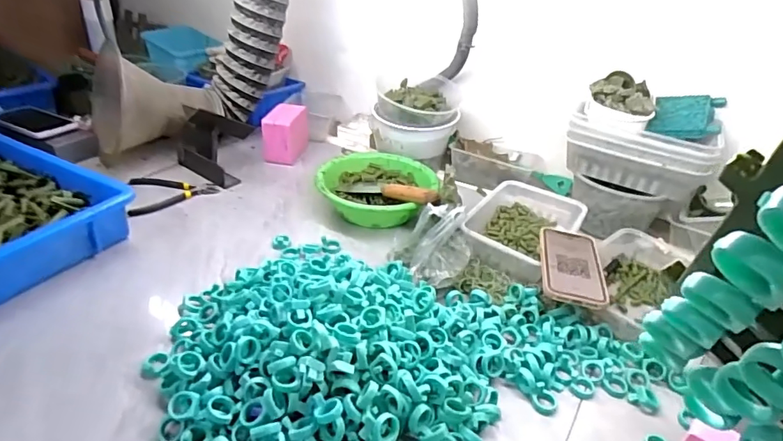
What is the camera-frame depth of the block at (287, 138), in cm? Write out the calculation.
Opposite edges: (285, 103), (285, 165)
True size across the view ≈ 12.4 cm
Apparent size = 165 − 103 = 62 px
Focal length ≈ 510 px
Depth = focal length × true size ÷ apparent size = 510 × 12.4 ÷ 62 = 102.0 cm
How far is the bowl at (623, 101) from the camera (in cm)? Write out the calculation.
Opposite edges: (589, 91), (655, 107)
True size across the view ≈ 10.8 cm
Apparent size = √((655 − 589)² + (107 − 91)²) = 68 px
Depth = focal length × true size ÷ apparent size = 510 × 10.8 ÷ 68 = 81.0 cm
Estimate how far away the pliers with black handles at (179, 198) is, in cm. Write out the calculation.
Opposite edges: (127, 210), (219, 191)
True size across the view ≈ 16.1 cm
Apparent size = √((219 − 127)² + (210 − 191)²) = 94 px
Depth = focal length × true size ÷ apparent size = 510 × 16.1 ÷ 94 = 87.4 cm
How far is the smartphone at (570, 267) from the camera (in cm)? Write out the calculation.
Opposite edges: (574, 233), (574, 303)
True size across the view ≈ 9.4 cm
Apparent size = 303 − 233 = 70 px
Depth = focal length × true size ÷ apparent size = 510 × 9.4 ÷ 70 = 68.5 cm
